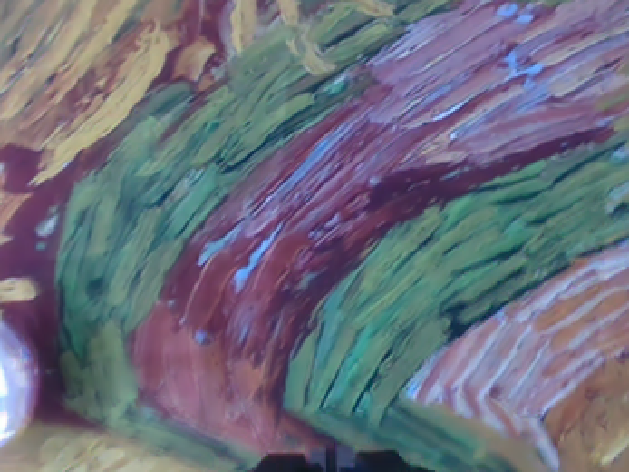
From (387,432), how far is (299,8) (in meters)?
0.232

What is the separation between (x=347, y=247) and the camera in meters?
0.438

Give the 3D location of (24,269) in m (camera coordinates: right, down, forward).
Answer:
(-0.153, 0.018, 0.441)

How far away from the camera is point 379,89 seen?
43.9cm

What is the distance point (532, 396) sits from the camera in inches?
17.12

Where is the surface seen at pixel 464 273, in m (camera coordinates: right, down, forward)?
(0.081, 0.020, 0.436)

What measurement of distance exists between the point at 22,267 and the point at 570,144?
0.300 meters

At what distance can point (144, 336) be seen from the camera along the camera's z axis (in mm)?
440

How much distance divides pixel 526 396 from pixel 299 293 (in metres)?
0.134

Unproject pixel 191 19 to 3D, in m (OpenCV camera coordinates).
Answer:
(-0.066, -0.116, 0.442)

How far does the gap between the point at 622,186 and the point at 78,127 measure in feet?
0.963

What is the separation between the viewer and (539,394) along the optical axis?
1.427 feet

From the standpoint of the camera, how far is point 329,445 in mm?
437

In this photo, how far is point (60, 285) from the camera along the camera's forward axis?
1.447ft

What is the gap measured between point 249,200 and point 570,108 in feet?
0.591

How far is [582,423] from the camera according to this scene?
0.435 metres

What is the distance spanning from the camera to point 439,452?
436 mm

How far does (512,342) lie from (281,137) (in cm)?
16.5
